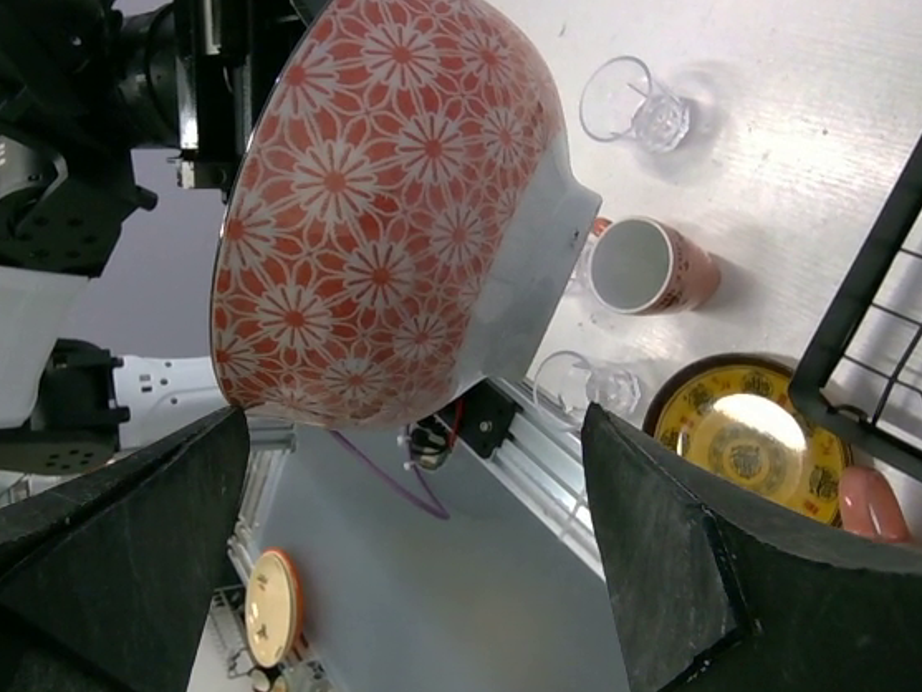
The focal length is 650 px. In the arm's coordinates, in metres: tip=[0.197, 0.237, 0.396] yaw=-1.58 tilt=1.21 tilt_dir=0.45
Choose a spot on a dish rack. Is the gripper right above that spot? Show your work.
Dish rack: at (873, 381)
Spot straight below the gripper: (908, 417)
Error right in the picture: about -0.017 m
Error up in the picture: about 0.023 m
Picture right, in the arm's axes = (cos(yaw), sin(yaw)) = (cos(-1.58), sin(-1.58)) = (-0.009, -1.000)
Picture up, in the arm's axes = (-sin(yaw), cos(yaw)) = (1.000, -0.009)
Move = error right * picture right + error up * picture up = -0.017 * (-0.009, -1.000) + 0.023 * (1.000, -0.009) = (0.023, 0.017) m
Goal = tip + move = (0.197, 0.237) + (0.023, 0.017) = (0.220, 0.254) m
Distance to move = sqrt(0.023^2 + 0.017^2) = 0.029 m
Lined up (within 0.02 m)? 0.029 >= 0.02, so no
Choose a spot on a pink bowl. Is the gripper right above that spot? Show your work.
Pink bowl: at (406, 133)
Spot straight below the gripper: (908, 417)
Error right in the picture: about 0.038 m (measured in the arm's xy plane; from this camera angle, the point appears left of the landing spot)
Error up in the picture: about 0.048 m
Picture right, in the arm's axes = (cos(yaw), sin(yaw)) = (cos(-1.58), sin(-1.58)) = (-0.009, -1.000)
Picture up, in the arm's axes = (-sin(yaw), cos(yaw)) = (1.000, -0.009)
Move = error right * picture right + error up * picture up = 0.038 * (-0.009, -1.000) + 0.048 * (1.000, -0.009) = (0.048, -0.038) m
Goal = tip + move = (0.197, 0.237) + (0.048, -0.038) = (0.245, 0.199) m
Distance to move = sqrt(0.048^2 + (-0.038)^2) = 0.061 m
Lined up (within 0.02 m)? 0.061 >= 0.02, so no
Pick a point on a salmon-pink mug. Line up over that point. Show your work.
Salmon-pink mug: at (644, 269)
Spot straight below the gripper: (908, 417)
Error right in the picture: about -0.131 m
Error up in the picture: about 0.104 m
Picture right, in the arm's axes = (cos(yaw), sin(yaw)) = (cos(-1.58), sin(-1.58)) = (-0.009, -1.000)
Picture up, in the arm's axes = (-sin(yaw), cos(yaw)) = (1.000, -0.009)
Move = error right * picture right + error up * picture up = -0.131 * (-0.009, -1.000) + 0.104 * (1.000, -0.009) = (0.105, 0.130) m
Goal = tip + move = (0.197, 0.237) + (0.105, 0.130) = (0.302, 0.367) m
Distance to move = sqrt(0.105^2 + 0.130^2) = 0.167 m
Lined up to begin with (within 0.02 m)? 0.167 >= 0.02, so no
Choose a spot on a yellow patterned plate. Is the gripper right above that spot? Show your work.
Yellow patterned plate: at (725, 414)
Spot straight below the gripper: (908, 417)
Error right in the picture: about -0.118 m
Error up in the picture: about 0.003 m
Picture right, in the arm's axes = (cos(yaw), sin(yaw)) = (cos(-1.58), sin(-1.58)) = (-0.009, -1.000)
Picture up, in the arm's axes = (-sin(yaw), cos(yaw)) = (1.000, -0.009)
Move = error right * picture right + error up * picture up = -0.118 * (-0.009, -1.000) + 0.003 * (1.000, -0.009) = (0.004, 0.118) m
Goal = tip + move = (0.197, 0.237) + (0.004, 0.118) = (0.201, 0.355) m
Distance to move = sqrt(0.004^2 + 0.118^2) = 0.118 m
Lined up (within 0.02 m)? 0.118 >= 0.02, so no
